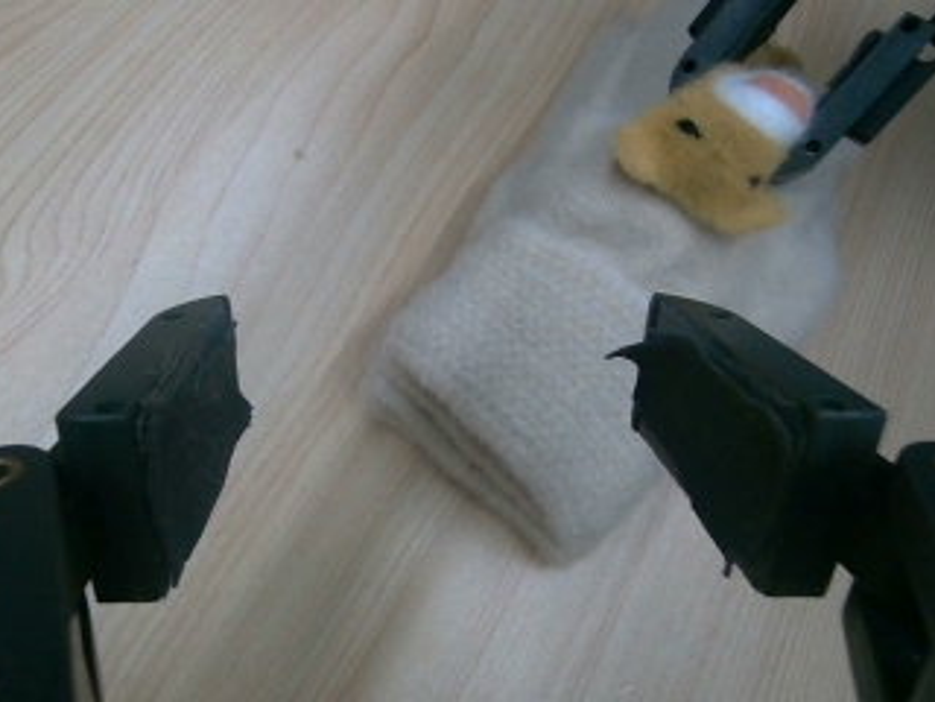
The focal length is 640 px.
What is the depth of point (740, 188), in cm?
14.7
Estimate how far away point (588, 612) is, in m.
0.17
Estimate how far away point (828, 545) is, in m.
0.07
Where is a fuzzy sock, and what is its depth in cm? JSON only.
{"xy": [498, 387], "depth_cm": 16.8}
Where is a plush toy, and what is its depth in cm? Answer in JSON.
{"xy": [705, 144], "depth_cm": 14.5}
